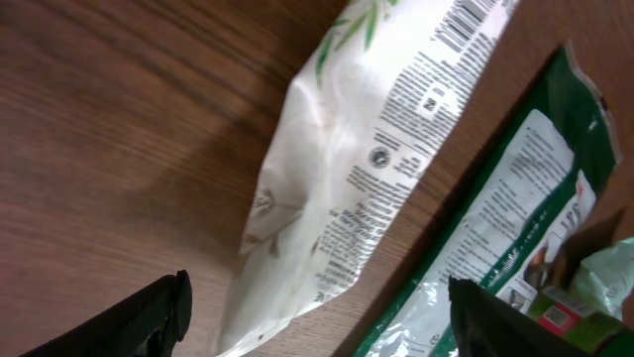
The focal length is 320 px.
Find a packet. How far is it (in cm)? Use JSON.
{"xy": [383, 83], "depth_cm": 11.3}
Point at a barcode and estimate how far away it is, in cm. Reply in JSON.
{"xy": [459, 28], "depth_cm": 11.0}
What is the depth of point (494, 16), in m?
0.11
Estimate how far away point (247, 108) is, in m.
0.13
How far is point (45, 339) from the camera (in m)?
0.13
